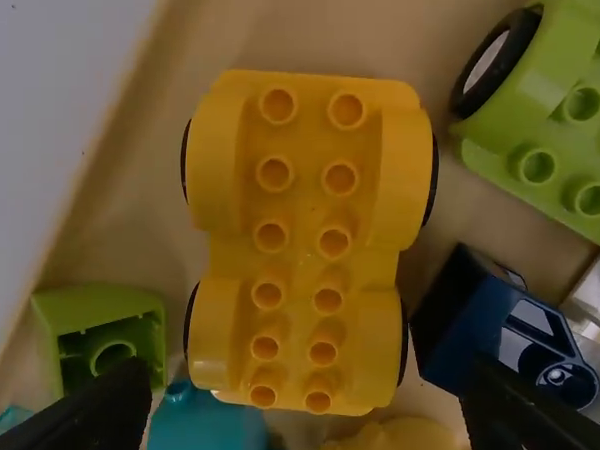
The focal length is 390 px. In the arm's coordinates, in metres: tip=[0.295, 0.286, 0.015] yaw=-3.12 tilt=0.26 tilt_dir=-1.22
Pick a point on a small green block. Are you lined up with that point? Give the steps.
Small green block: pixel (106, 335)
Going straight down, the gripper lands at: (308, 359)
Offset right in the picture ≈ -0.063 m
Offset up in the picture ≈ -0.001 m
Picture right, in the arm's axes = (cos(yaw), sin(yaw)) = (cos(-3.12), sin(-3.12)) = (-1.000, -0.022)
Picture up, in the arm's axes = (-sin(yaw), cos(yaw)) = (0.022, -1.000)
Move = offset right × picture right + offset up × picture up = -0.063 × (-1.000, -0.022) + (-0.001) × (0.022, -1.000) = (0.063, 0.002) m
Goal = tip + move = (0.295, 0.286) + (0.063, 0.002) = (0.358, 0.288) m
Distance to move = √(0.063² + 0.002²) = 0.063 m
Lined up (within 0.02 m)? 0.063 ≥ 0.02, so no
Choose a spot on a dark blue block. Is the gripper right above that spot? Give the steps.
Dark blue block: pixel (464, 310)
Going straight down, the gripper lands at: (308, 359)
Offset right in the picture ≈ 0.039 m
Offset up in the picture ≈ 0.013 m
Picture right, in the arm's axes = (cos(yaw), sin(yaw)) = (cos(-3.12), sin(-3.12)) = (-1.000, -0.022)
Picture up, in the arm's axes = (-sin(yaw), cos(yaw)) = (0.022, -1.000)
Move = offset right × picture right + offset up × picture up = 0.039 × (-1.000, -0.022) + 0.013 × (0.022, -1.000) = (-0.039, -0.014) m
Goal = tip + move = (0.295, 0.286) + (-0.039, -0.014) = (0.256, 0.272) m
Distance to move = √((-0.039)² + (-0.014)²) = 0.041 m
Lined up (within 0.02 m)? 0.041 ≥ 0.02, so no
